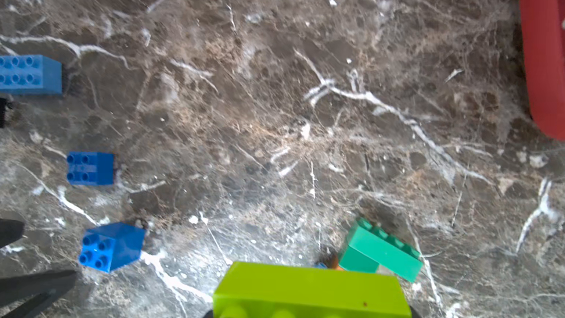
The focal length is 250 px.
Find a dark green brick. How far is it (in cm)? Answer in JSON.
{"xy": [382, 253], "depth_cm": 21.8}
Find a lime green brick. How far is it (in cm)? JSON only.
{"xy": [309, 290], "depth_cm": 8.4}
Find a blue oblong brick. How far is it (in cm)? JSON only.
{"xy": [22, 74], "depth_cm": 25.5}
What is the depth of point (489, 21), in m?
0.24
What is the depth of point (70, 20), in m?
0.27
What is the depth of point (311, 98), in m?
0.25
